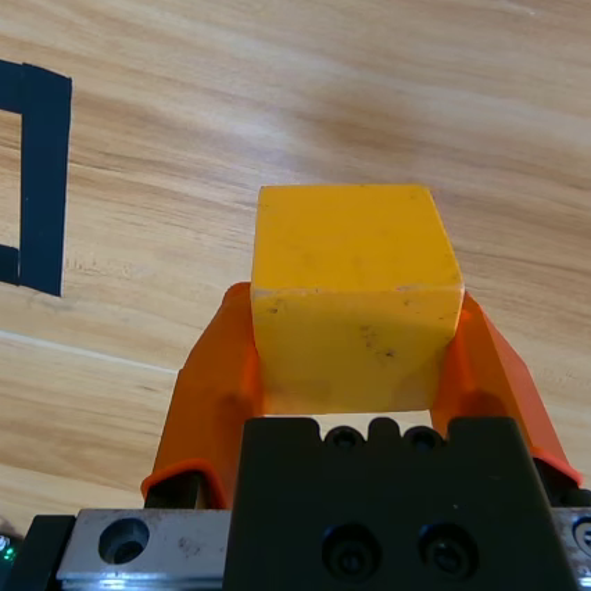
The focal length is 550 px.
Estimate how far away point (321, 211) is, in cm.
12.6
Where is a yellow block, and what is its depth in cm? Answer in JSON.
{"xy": [357, 285], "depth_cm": 10.8}
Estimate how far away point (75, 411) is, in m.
0.29
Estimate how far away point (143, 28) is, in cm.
20.6
